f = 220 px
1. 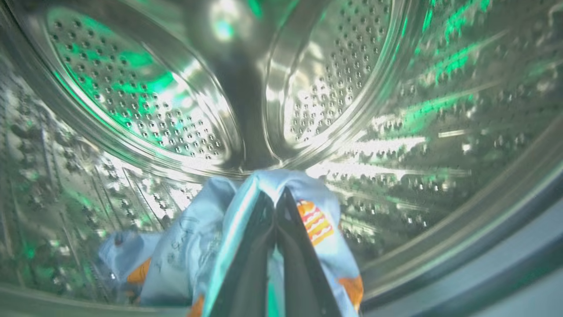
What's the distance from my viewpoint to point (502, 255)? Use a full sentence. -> Along the camera's viewing axis, point (502, 255) is 102 millimeters out.
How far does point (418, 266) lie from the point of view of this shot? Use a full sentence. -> The distance from the camera to point (418, 266) is 133 millimeters.
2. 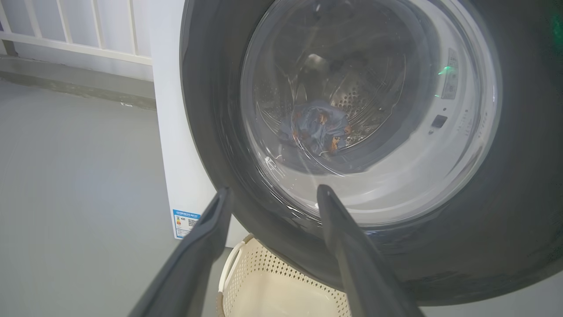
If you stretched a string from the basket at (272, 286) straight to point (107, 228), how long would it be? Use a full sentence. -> Going straight from the basket at (272, 286) to point (107, 228) covers 471 millimeters.
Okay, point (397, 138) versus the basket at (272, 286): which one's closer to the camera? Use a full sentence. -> Checking point (397, 138) against the basket at (272, 286), the one with less depth is point (397, 138).
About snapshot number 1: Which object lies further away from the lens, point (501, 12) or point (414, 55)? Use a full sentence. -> Of point (501, 12) and point (414, 55), the one sitting further away is point (414, 55).
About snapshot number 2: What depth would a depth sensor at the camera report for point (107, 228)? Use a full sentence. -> The camera sees point (107, 228) at a depth of 566 millimeters.
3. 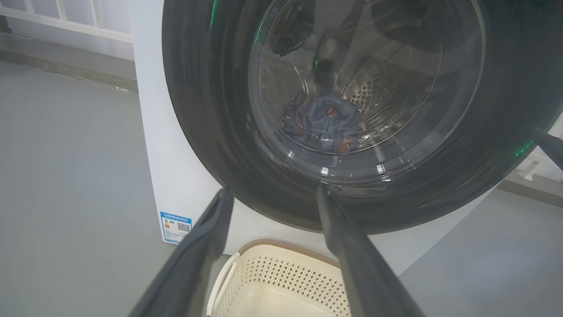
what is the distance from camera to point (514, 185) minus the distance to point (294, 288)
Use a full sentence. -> The additional distance from the camera to point (514, 185), beyond point (294, 288), is 513 millimeters.
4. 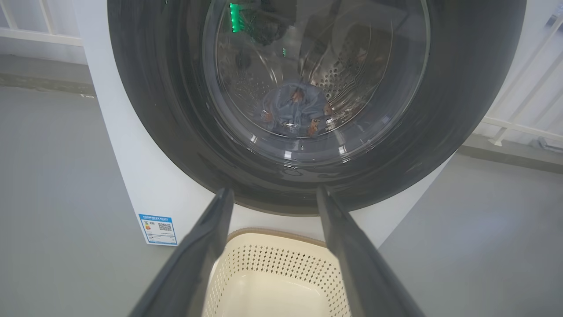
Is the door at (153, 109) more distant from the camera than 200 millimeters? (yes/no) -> yes
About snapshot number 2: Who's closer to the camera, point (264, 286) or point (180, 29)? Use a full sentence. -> Of point (264, 286) and point (180, 29), the shallower in depth is point (180, 29).
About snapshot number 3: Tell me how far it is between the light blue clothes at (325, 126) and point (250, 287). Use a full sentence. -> The vector from the light blue clothes at (325, 126) to point (250, 287) has a length of 397 millimeters.
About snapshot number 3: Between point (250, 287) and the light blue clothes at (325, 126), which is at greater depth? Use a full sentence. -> Checking point (250, 287) against the light blue clothes at (325, 126), the farther from the camera turns out to be point (250, 287).
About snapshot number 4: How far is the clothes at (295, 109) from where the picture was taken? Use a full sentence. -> The camera is separated from the clothes at (295, 109) by 407 millimeters.
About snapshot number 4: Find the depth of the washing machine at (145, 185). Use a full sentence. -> Relative to the camera, the washing machine at (145, 185) sits at a depth of 389 millimeters.
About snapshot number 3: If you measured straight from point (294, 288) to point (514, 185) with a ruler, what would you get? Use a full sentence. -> A string stretched from point (294, 288) to point (514, 185) would measure 1244 millimeters.
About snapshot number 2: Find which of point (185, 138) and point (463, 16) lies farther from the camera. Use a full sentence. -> Between point (185, 138) and point (463, 16), the object deeper in the scene is point (185, 138).
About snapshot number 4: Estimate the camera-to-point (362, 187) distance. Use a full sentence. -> The depth of point (362, 187) is 366 millimeters.
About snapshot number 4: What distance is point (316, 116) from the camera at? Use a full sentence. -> The z-distance from the camera to point (316, 116) is 423 millimeters.
